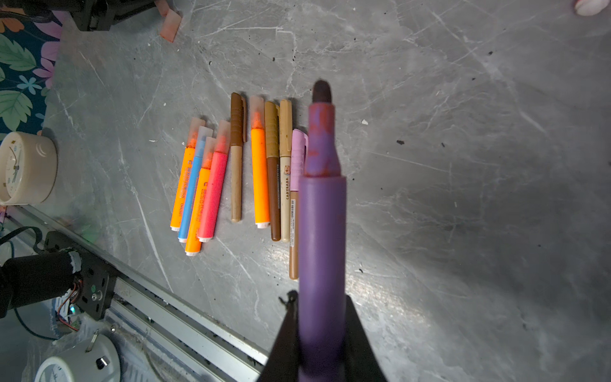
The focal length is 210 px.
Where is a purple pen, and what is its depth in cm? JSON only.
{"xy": [321, 182], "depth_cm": 6.1}
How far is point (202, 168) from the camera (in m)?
0.253
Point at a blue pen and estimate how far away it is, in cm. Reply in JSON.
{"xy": [204, 133], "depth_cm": 26.0}
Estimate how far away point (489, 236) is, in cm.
16.1
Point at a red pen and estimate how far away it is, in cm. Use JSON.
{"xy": [221, 150], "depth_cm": 24.9}
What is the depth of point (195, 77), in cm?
28.4
